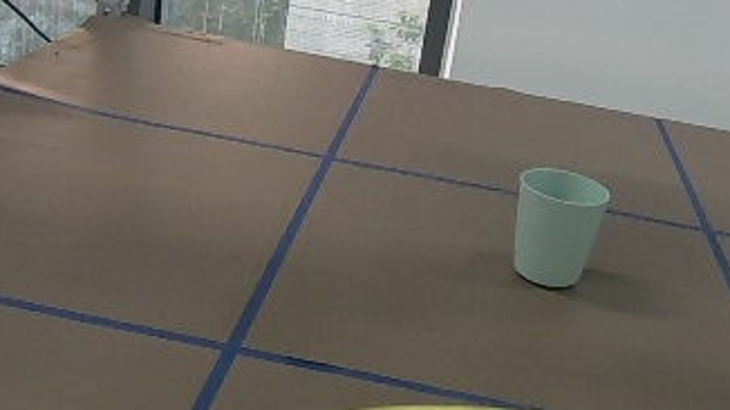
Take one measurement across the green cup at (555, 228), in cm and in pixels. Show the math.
Actual span ≈ 6.7 cm
Endpoints: (518, 216), (595, 241)
Span in pixels = sqrt((595 - 518)^2 + (241 - 216)^2) = 81 px
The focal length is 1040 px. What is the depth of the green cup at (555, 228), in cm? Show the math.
Distance = focal length * actual span / span in pixels = 1040 * 6.7 / 81 = 86.0 cm
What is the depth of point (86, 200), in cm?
89.0
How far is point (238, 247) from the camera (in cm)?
85.6
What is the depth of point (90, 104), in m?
1.11
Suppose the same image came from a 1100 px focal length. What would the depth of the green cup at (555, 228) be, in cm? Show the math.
Distance = focal length * actual span / span in pixels = 1100 * 6.7 / 81 = 91.0 cm
